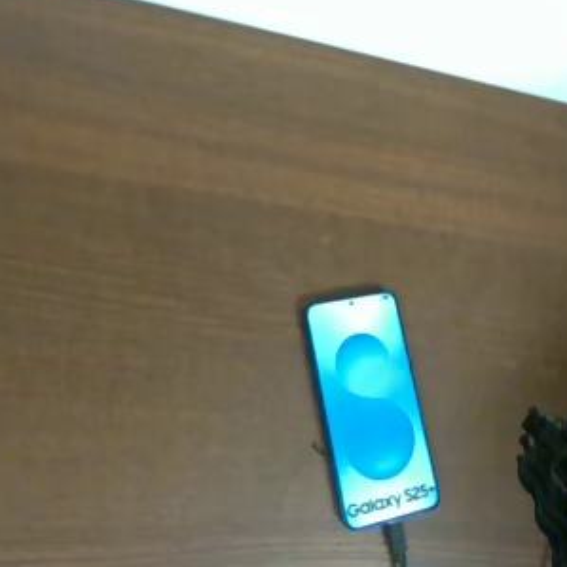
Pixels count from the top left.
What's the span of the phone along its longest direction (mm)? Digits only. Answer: 159
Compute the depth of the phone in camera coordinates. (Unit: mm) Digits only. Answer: 433
